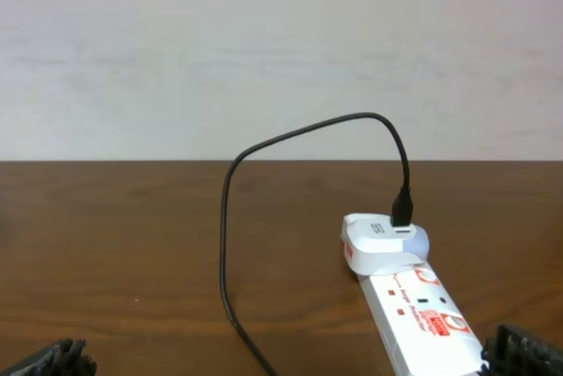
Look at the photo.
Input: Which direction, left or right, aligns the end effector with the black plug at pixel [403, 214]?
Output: The answer is right.
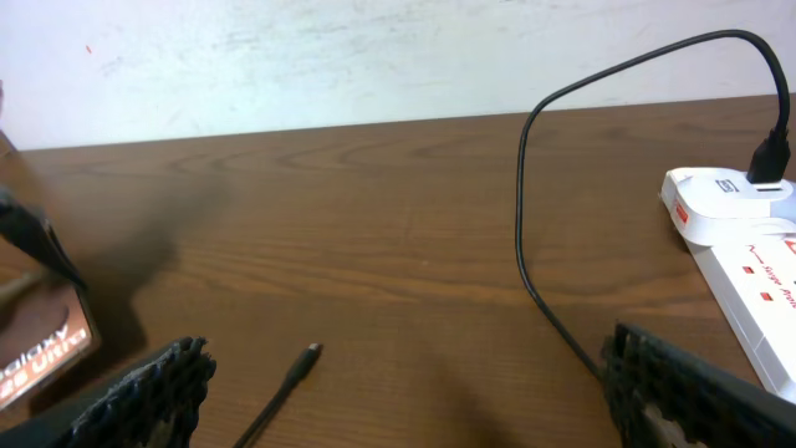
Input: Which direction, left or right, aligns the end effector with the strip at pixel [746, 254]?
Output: The answer is right.
